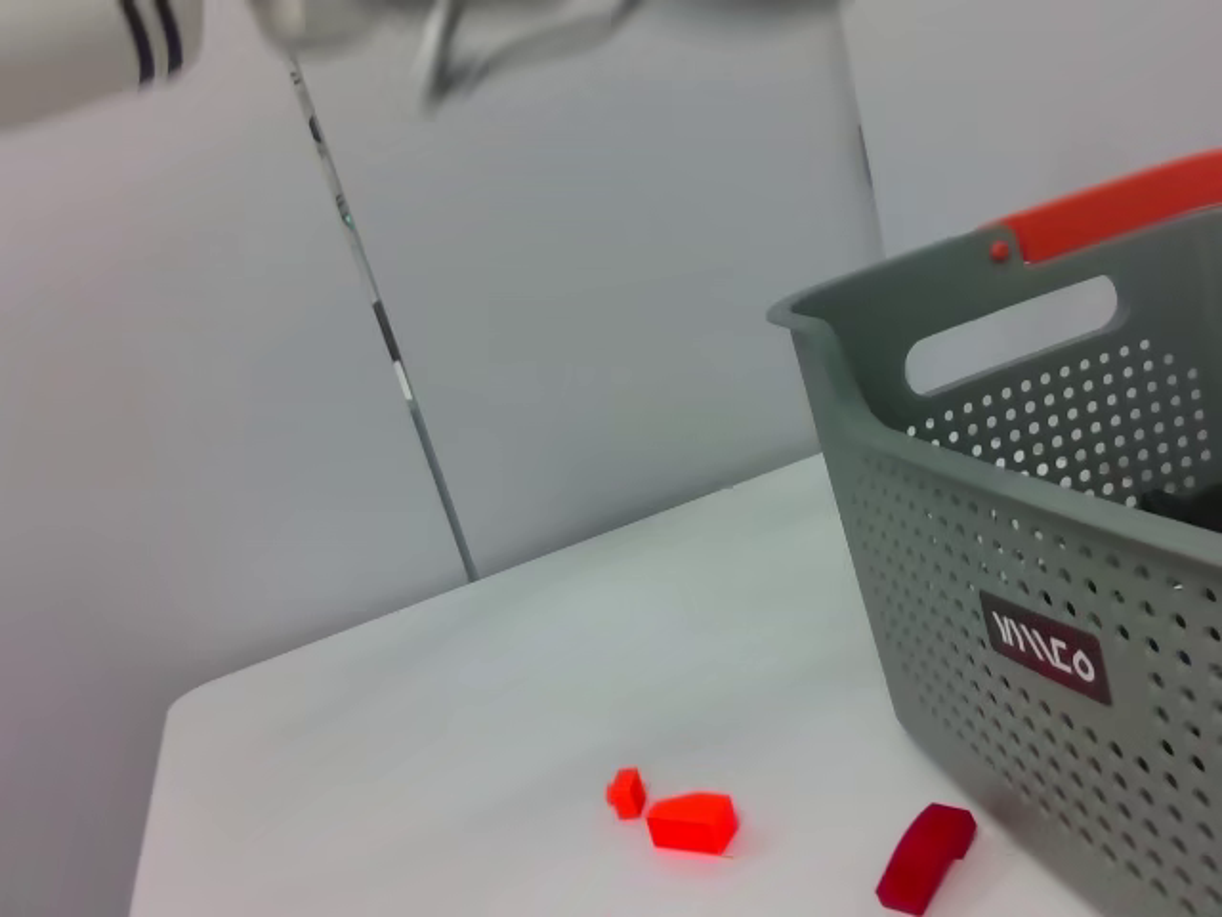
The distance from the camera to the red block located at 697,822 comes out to 480 millimeters.
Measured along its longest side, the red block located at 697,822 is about 37 millimeters.
